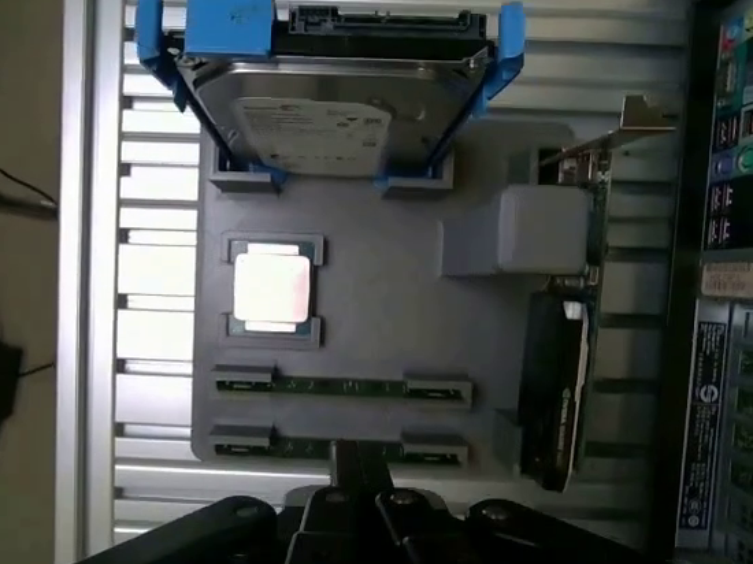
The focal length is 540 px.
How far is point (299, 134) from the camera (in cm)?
23.0
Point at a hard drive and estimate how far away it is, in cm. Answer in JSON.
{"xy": [330, 121], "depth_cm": 21.1}
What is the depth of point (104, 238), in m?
0.328
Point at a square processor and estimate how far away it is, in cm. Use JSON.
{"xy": [275, 288], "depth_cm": 30.2}
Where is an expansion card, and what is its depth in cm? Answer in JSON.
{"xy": [559, 381], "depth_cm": 24.4}
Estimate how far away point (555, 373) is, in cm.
24.8
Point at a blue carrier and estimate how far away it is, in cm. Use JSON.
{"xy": [225, 25], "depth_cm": 16.0}
